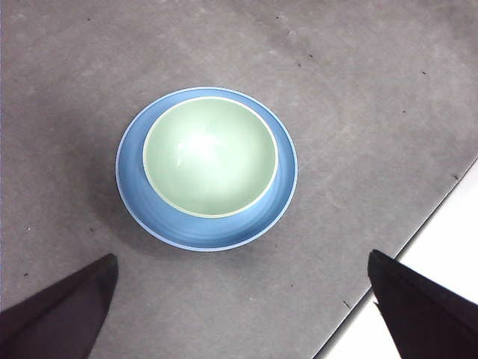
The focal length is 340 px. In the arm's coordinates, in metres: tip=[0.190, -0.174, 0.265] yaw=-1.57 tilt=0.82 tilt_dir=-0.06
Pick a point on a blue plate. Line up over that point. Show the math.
Blue plate: at (184, 231)
Going straight down, the gripper lands at: (232, 317)
Offset right in the picture ≈ -0.052 m
Offset up in the picture ≈ 0.084 m
Picture right, in the arm's axes = (cos(yaw), sin(yaw)) = (cos(-1.57), sin(-1.57)) = (0.001, -1.000)
Picture up, in the arm's axes = (-sin(yaw), cos(yaw)) = (1.000, 0.001)
Move = offset right × picture right + offset up × picture up = -0.052 × (0.001, -1.000) + 0.084 × (1.000, 0.001) = (0.084, 0.052) m
New position = tip + move = (0.190, -0.174) + (0.084, 0.052) = (0.274, -0.122) m
Length of the move = √(0.084² + 0.052²) = 0.099 m
Lined up before moving (within 0.02 m)? 0.099 ≥ 0.02, so no
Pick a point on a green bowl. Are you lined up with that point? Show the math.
Green bowl: at (210, 149)
Going straight down, the gripper lands at: (232, 317)
Offset right in the picture ≈ -0.029 m
Offset up in the picture ≈ 0.183 m
Picture right, in the arm's axes = (cos(yaw), sin(yaw)) = (cos(-1.57), sin(-1.57)) = (0.001, -1.000)
Picture up, in the arm's axes = (-sin(yaw), cos(yaw)) = (1.000, 0.001)
Move = offset right × picture right + offset up × picture up = -0.029 × (0.001, -1.000) + 0.183 × (1.000, 0.001) = (0.183, 0.029) m
New position = tip + move = (0.190, -0.174) + (0.183, 0.029) = (0.373, -0.145) m
Length of the move = √(0.183² + 0.029²) = 0.185 m
Lined up (within 0.02 m)? 0.185 ≥ 0.02, so no
